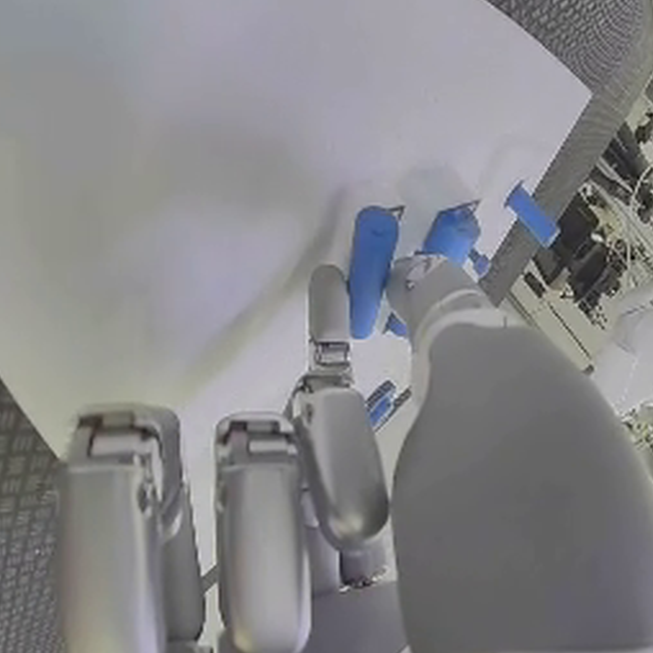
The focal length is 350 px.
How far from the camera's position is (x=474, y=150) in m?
0.16

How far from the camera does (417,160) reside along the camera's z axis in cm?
13.5

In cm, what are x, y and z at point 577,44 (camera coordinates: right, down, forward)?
(14.8, -15.2, 15.8)

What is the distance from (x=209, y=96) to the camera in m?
0.07

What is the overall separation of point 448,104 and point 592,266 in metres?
1.94

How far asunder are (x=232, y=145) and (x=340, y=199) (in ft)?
0.16

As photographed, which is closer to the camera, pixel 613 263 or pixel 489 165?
pixel 489 165

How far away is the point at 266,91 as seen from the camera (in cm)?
7.8

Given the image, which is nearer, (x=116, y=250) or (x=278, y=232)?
(x=116, y=250)

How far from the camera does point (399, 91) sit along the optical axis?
10.5 centimetres

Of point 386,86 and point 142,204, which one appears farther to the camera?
point 386,86

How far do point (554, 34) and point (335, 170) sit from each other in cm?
14.4

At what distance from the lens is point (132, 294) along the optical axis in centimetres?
8.7

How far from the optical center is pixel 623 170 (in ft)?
1.85

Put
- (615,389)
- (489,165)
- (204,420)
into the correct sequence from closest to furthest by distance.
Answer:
(204,420)
(489,165)
(615,389)

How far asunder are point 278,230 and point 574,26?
196mm

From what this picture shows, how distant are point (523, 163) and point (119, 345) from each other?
0.841 feet

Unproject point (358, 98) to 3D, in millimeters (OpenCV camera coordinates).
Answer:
(8, -55, 98)

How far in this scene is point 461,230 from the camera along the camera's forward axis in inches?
5.55

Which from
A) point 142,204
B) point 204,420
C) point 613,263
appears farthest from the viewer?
point 613,263

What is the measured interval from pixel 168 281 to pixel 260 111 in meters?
0.04

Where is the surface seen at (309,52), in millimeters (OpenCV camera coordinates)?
(-6, -54, 78)

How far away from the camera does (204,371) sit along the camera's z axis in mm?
127
